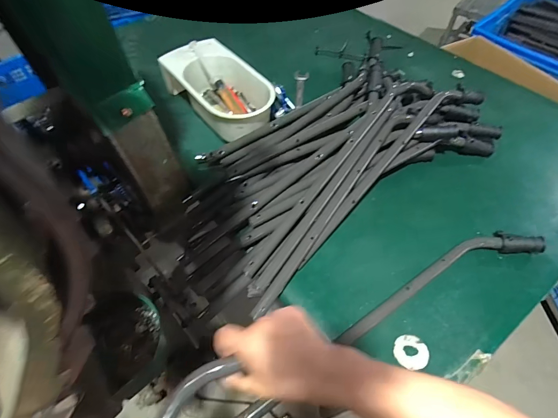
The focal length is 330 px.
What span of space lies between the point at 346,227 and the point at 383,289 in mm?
120

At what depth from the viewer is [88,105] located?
44.1cm

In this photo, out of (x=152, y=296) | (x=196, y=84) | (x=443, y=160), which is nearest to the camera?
(x=443, y=160)

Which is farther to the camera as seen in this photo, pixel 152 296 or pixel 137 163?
pixel 152 296

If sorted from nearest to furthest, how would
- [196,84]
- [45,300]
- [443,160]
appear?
[45,300] → [443,160] → [196,84]

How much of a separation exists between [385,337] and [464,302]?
0.464 feet

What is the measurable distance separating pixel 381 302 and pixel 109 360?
436mm

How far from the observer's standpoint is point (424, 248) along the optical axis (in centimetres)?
56.5

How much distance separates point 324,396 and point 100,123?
1.433ft

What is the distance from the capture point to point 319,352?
12.66 inches

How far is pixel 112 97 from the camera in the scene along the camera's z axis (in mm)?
462

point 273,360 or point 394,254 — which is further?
point 394,254

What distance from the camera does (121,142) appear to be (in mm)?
487

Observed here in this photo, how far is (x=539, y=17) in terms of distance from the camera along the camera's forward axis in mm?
1820

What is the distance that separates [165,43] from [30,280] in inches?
41.95

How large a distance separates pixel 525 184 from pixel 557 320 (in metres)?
0.995

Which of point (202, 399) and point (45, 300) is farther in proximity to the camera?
point (202, 399)

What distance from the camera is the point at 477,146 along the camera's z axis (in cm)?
66.4

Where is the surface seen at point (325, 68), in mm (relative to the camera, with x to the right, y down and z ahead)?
(128, -389, 916)

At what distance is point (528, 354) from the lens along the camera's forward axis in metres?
1.347

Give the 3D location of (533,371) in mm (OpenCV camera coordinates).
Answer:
(1014, 647, 1323)

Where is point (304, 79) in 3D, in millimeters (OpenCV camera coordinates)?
(66, -335, 856)

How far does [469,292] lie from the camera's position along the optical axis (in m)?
0.520
